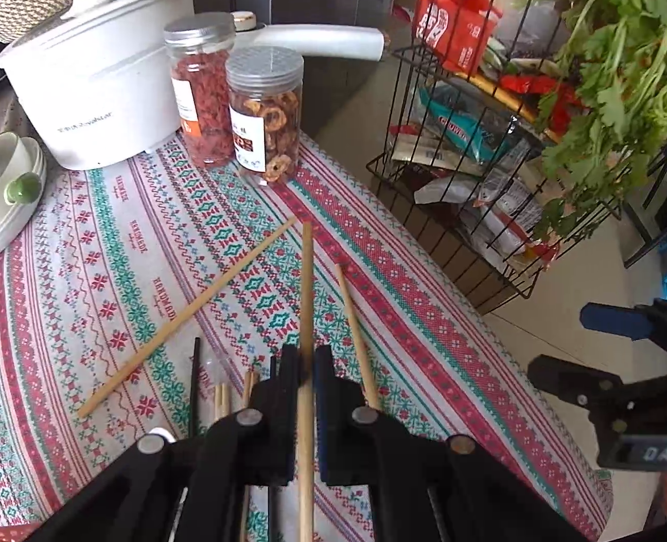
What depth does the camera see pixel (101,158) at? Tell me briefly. The distance between the lens and pixel (101,158) is 249 mm.
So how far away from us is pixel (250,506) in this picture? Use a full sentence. Seen from the camera, pixel (250,506) lies at a depth of 155 mm.
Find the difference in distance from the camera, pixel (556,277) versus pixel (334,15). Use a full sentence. Taking pixel (334,15) as the reference, pixel (556,277) is farther away by 199 mm.
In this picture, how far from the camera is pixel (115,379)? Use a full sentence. From where the picture was taken, pixel (115,379) is about 177 mm away.
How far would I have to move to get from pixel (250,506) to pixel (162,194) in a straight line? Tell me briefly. The Euclidean distance from pixel (250,506) to pixel (162,194) measures 274 mm.
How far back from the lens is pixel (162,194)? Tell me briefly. The photo places pixel (162,194) at a depth of 265 mm.
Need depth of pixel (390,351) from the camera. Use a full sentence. The estimated depth of pixel (390,351) from the camera is 221 mm.
